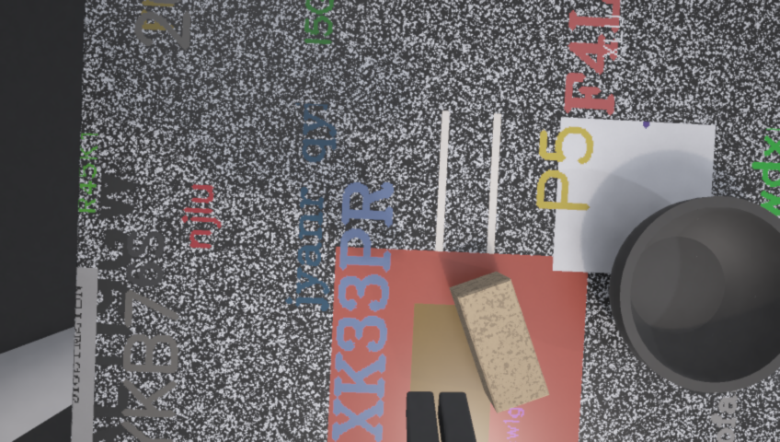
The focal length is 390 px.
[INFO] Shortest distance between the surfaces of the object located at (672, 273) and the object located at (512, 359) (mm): 38
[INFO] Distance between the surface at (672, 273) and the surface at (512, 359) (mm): 92
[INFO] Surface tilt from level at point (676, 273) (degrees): 0
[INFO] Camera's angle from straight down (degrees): 2
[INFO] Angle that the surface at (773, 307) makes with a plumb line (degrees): 24
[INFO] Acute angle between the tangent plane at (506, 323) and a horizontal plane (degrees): 0
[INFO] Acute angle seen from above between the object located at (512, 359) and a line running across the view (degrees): 71
